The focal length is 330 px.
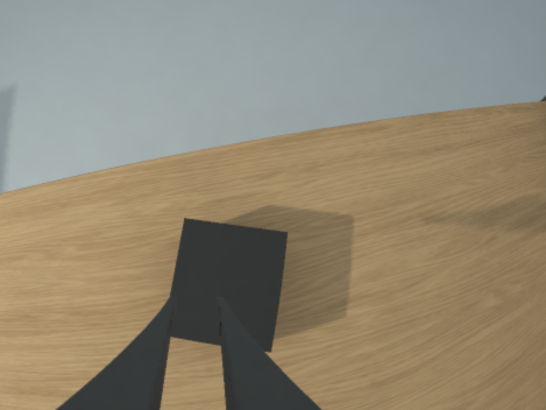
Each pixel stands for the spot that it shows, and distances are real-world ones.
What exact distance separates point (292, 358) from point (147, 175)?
236 mm

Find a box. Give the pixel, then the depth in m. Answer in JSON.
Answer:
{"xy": [229, 275], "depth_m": 0.244}

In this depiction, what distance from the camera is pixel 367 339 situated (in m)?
0.302

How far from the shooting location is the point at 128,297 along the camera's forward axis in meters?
0.282

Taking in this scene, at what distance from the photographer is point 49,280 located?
0.272 metres

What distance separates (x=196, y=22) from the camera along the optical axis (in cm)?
137.6

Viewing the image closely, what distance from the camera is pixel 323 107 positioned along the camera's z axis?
1.300m

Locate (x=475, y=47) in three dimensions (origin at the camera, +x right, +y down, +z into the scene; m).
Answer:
(1.327, -0.921, 1.618)

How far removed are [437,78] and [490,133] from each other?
1.298 meters

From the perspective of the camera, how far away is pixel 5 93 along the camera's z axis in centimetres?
114.1

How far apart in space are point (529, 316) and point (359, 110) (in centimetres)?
112.5

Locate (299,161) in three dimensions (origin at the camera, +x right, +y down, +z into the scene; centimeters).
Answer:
(2.9, -4.6, 34.7)

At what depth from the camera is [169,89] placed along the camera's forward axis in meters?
1.240

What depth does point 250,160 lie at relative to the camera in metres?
0.340

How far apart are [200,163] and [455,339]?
348 millimetres
